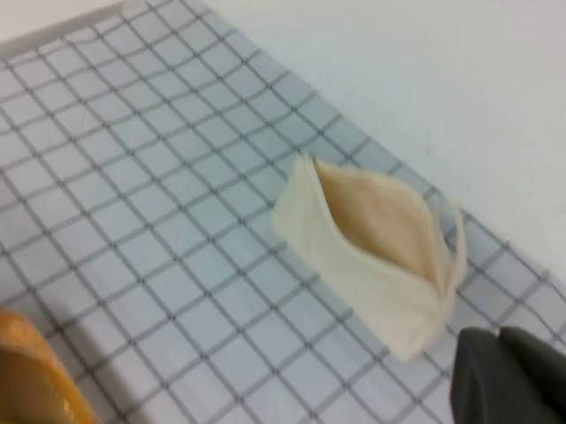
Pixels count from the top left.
- range to the spot at pixel <176, 57>: 69 cm
- the spot at pixel <178, 356> distance from lens: 46 cm
- the spot at pixel <61, 93> camera depth: 62 cm
- the spot at pixel <223, 111> depth estimate: 64 cm
- the spot at pixel <531, 57> distance to camera: 45 cm
- sensor-to-spot at pixel <158, 140> distance: 60 cm
- the spot at pixel <61, 93> ↔ the spot at pixel <223, 111> distance: 19 cm
- the spot at pixel <42, 302> range from camera: 47 cm
